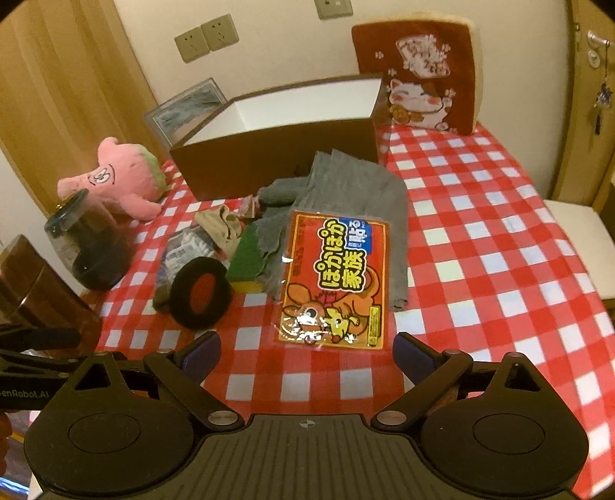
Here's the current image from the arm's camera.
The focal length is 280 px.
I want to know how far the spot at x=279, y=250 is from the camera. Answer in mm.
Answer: 299
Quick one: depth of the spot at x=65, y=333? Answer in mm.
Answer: 183
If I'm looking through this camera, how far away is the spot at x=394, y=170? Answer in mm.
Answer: 415
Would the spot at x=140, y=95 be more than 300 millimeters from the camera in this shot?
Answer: yes
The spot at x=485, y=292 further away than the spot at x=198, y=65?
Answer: no
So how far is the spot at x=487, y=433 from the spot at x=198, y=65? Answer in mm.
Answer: 874
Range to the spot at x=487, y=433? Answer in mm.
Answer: 45
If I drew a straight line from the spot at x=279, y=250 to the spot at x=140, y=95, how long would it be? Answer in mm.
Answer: 703
